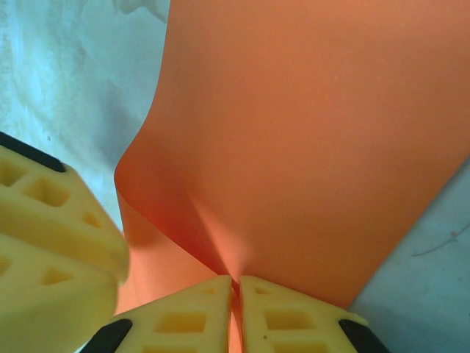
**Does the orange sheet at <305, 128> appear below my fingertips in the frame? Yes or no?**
no

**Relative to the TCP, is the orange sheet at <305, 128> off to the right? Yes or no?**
yes

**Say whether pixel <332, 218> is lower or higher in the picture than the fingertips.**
higher

